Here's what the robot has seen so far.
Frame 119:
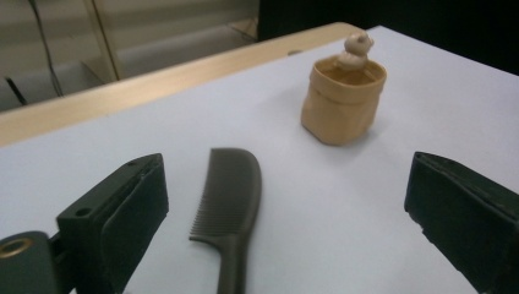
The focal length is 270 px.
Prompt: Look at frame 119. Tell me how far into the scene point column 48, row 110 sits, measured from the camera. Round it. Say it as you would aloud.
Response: thirty-three centimetres

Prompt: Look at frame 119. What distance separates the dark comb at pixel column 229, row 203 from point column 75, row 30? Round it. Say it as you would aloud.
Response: one hundred twenty-nine centimetres

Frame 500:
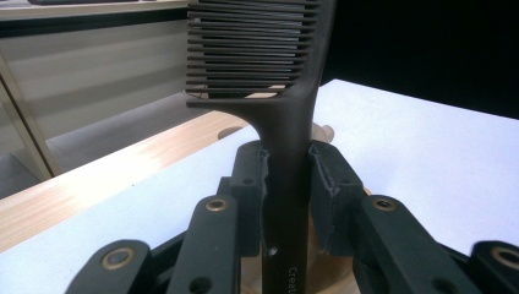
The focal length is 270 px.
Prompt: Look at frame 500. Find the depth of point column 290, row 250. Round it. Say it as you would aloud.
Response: nine centimetres

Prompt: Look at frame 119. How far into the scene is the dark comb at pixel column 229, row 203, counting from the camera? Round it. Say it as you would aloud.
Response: twenty-two centimetres

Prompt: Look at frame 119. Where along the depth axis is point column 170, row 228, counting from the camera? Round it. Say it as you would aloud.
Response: twenty-one centimetres

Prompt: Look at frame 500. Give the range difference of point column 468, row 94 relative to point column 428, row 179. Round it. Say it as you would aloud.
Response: thirty-five centimetres

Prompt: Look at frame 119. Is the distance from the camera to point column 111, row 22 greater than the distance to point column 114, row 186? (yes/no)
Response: yes

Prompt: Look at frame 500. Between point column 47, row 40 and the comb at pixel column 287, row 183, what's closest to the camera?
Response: the comb at pixel column 287, row 183

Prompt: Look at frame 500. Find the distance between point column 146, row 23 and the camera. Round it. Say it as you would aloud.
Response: one hundred twenty-five centimetres

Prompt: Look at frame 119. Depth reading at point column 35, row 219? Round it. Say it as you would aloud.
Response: twenty-one centimetres

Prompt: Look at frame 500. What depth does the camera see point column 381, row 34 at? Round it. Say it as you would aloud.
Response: seventy-two centimetres

